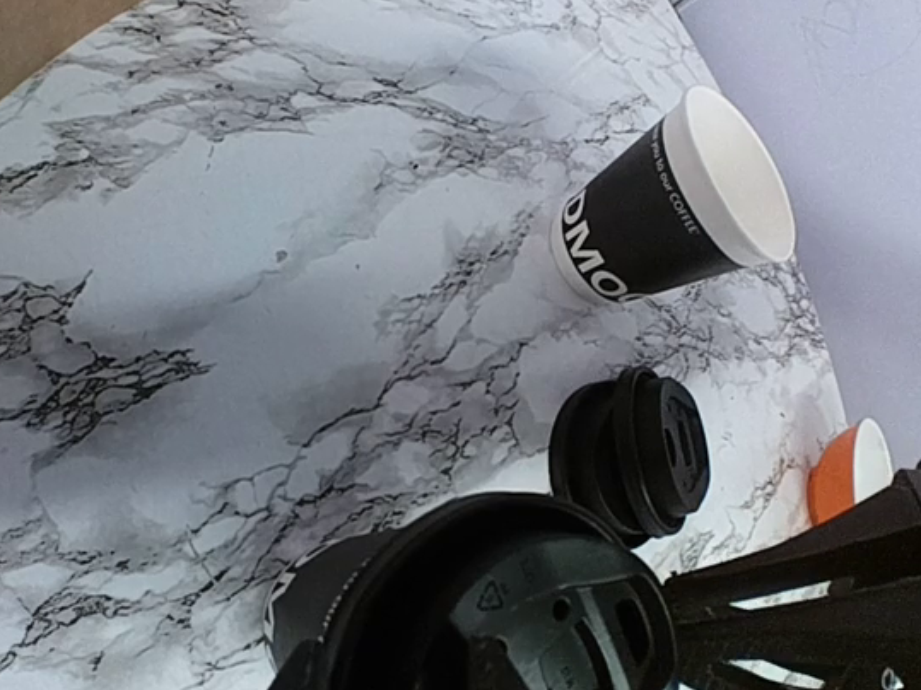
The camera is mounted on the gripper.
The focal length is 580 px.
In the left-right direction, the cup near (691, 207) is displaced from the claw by 12.4 cm right.
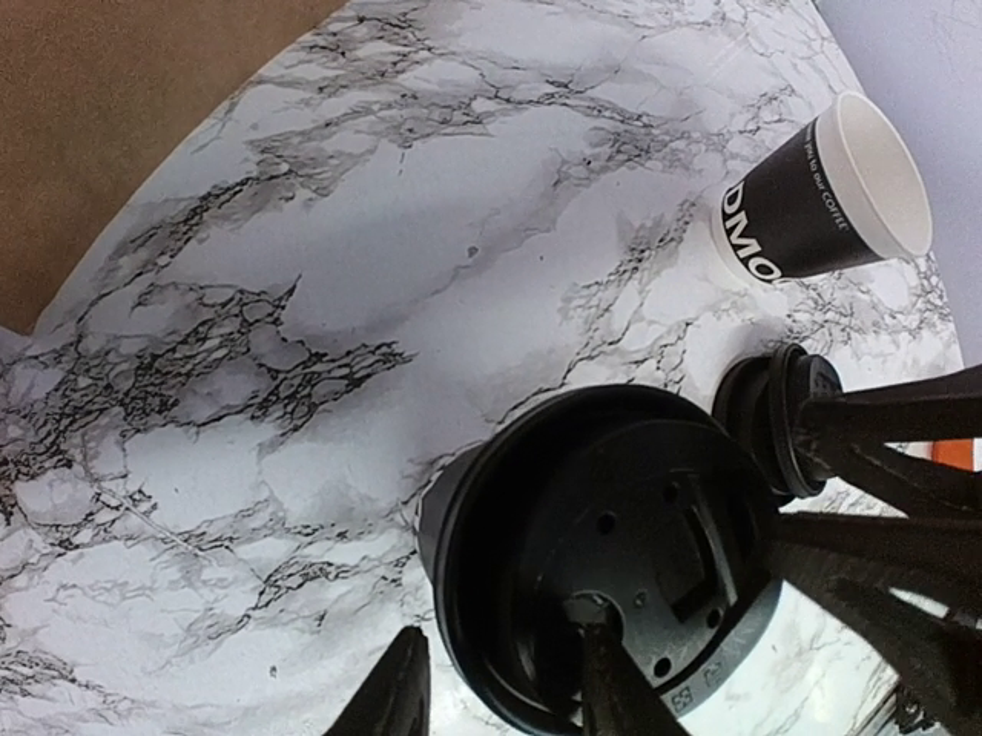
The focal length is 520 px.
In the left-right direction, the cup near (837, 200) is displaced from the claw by 15.1 cm right.
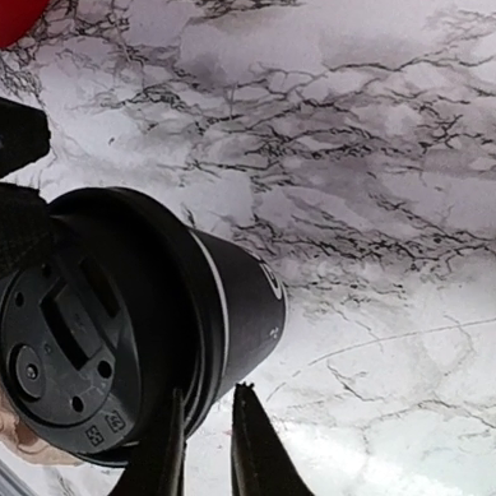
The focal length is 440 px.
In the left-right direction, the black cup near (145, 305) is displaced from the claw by 1.5 cm left.
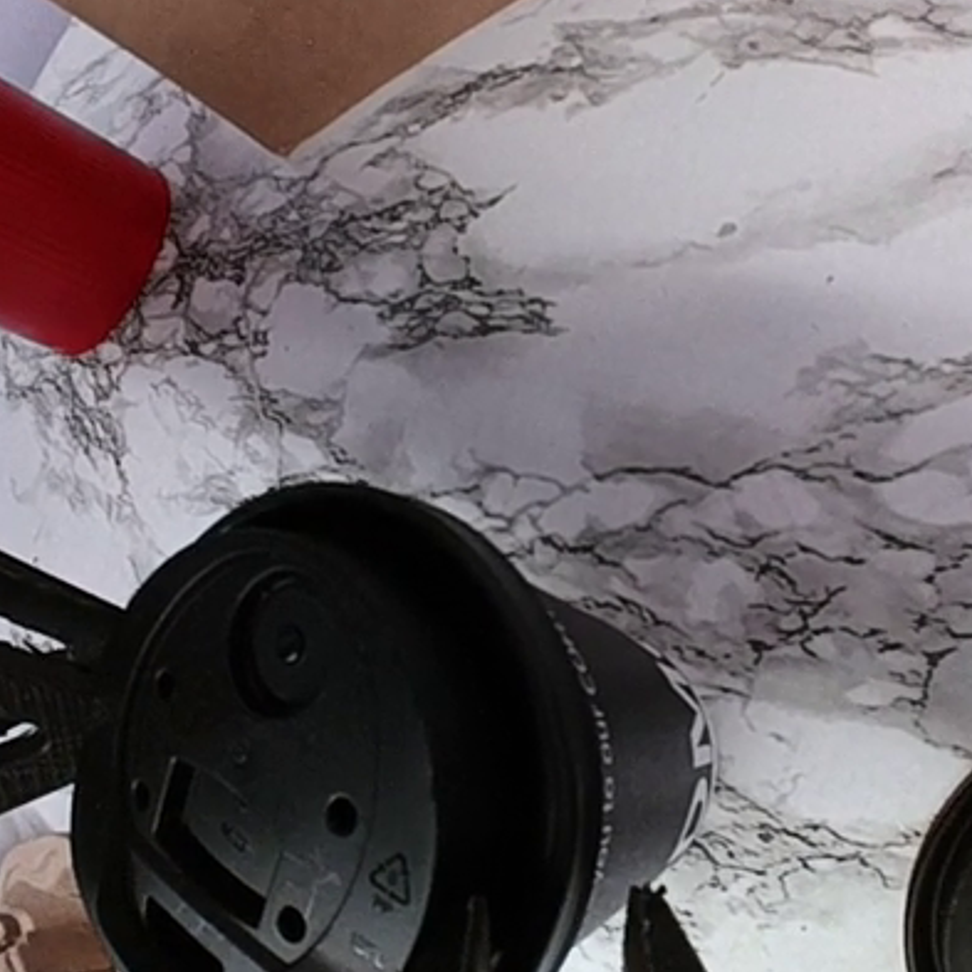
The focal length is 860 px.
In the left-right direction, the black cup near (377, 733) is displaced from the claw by 2.0 cm left.
